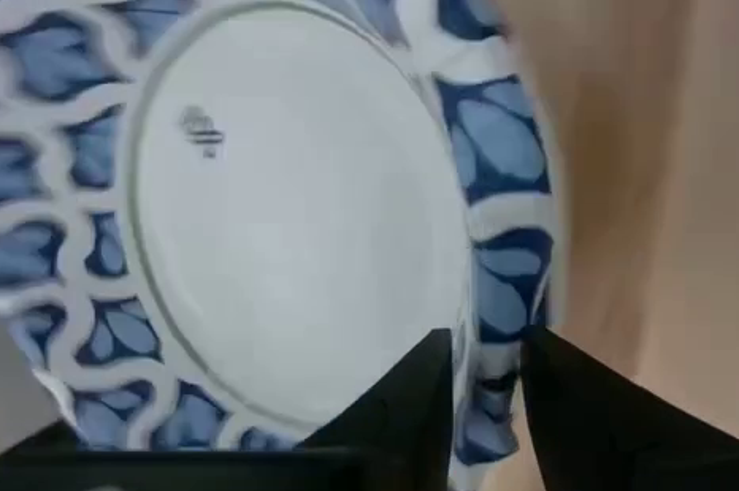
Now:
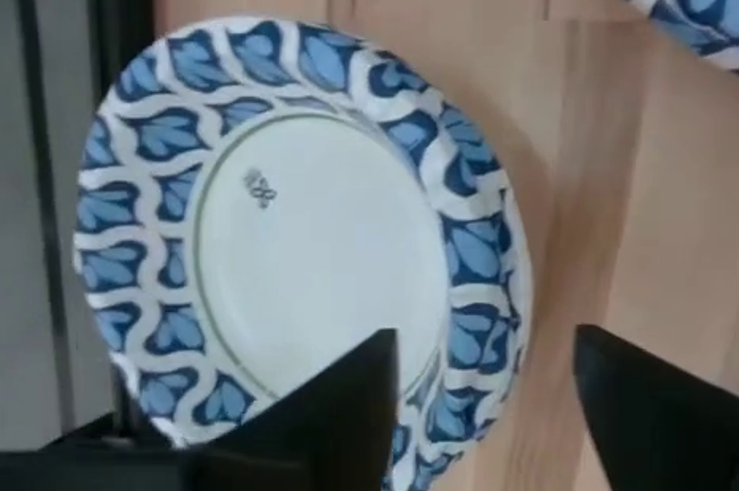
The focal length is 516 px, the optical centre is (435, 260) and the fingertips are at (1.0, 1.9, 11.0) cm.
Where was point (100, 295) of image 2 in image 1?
[8, 296]
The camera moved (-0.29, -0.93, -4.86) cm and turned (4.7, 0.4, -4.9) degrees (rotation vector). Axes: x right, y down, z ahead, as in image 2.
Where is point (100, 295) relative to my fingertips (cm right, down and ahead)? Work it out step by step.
In image 1: (8, 296)
Lens distortion: small
Without the rotation = (8, 296) rotated by (-4.7, -0.4, 4.9) degrees = (-4, 302)
Disparity in x = -4 - 100 = -104 px
Pixels from centre = -4 - 435 = -439 px
Depth = (focal length * move right - pixels from centre * move ahead) / disparity = (516 * (-0.29) - (-439) * (-4.86)) / (-104) = (-149.64 - 2133.54) / (-104) = -2283.18 / (-104) = 22.0 cm
Right of the camera ~ -14.5 cm
Down from the camera ~ 1.5 cm
Offset = (right, down, depth) - fingertips = (-14.5, 1.5, 22.0) - (1.0, 1.9, 11.0) = (-15.5, -0.4, 11.0) cm
If I closed now, would that point be between the fingertips? no
